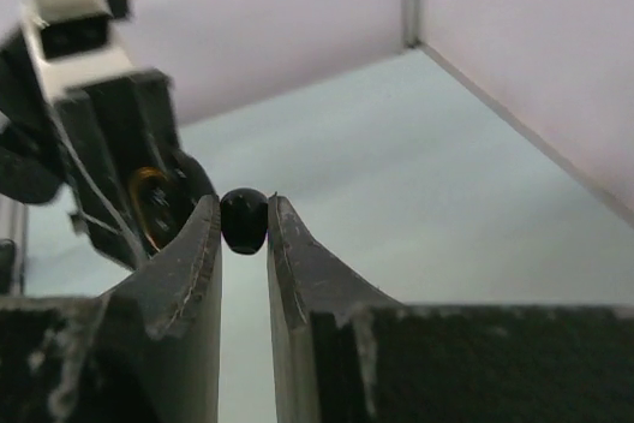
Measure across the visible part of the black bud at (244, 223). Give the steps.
Physical size ≈ 1.9 cm
Edge pixels: (244, 188), (244, 254)
Apparent size = 254 - 188 = 66 px
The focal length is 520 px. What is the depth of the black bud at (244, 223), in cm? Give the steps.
Depth = focal length * physical size / apparent size = 520 * 1.9 / 66 = 15.0 cm
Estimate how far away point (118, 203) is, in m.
0.292
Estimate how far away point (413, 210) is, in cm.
65.5
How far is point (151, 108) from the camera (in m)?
0.313
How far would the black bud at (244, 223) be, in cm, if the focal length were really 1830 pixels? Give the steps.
Depth = focal length * physical size / apparent size = 1830 * 1.9 / 66 = 52.7 cm
